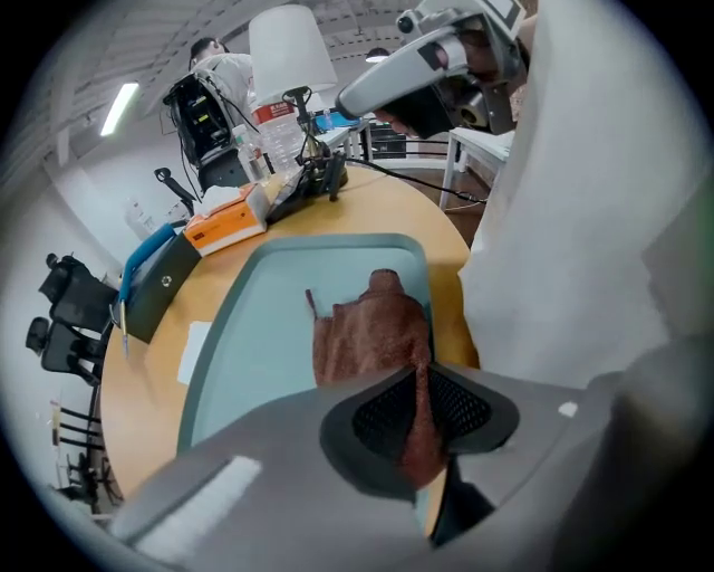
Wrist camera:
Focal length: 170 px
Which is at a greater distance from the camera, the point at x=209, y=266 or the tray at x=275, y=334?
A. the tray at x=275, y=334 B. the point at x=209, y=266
B. the point at x=209, y=266
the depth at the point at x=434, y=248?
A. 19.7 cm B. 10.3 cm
A. 19.7 cm
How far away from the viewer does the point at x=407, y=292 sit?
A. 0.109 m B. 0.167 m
B. 0.167 m
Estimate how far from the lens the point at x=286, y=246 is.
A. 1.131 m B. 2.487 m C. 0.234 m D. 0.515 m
C. 0.234 m
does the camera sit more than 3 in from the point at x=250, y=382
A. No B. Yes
B. Yes
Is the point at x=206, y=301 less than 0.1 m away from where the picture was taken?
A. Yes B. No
B. No
